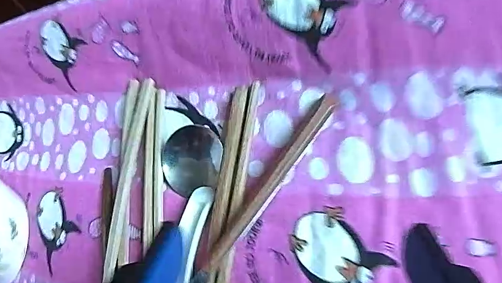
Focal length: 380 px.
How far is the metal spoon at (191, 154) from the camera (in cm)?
22.0
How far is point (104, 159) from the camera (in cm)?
23.5
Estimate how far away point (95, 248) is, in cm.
20.5
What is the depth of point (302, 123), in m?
0.212
